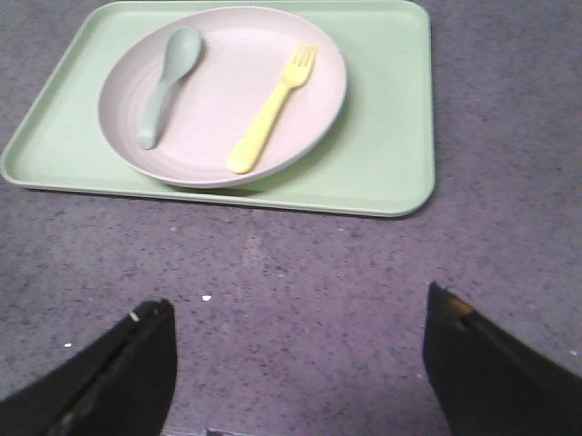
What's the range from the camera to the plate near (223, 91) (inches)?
The camera is 17.3 inches from the plate near (223, 91).

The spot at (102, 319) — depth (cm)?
About 32.3 centimetres from the camera.

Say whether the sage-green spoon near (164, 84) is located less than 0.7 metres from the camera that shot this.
yes

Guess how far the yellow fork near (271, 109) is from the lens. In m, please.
Somewhere near 0.407 metres.

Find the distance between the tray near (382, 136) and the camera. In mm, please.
It's about 383 millimetres away.

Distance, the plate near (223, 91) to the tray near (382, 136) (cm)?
Estimated: 16.3 centimetres.

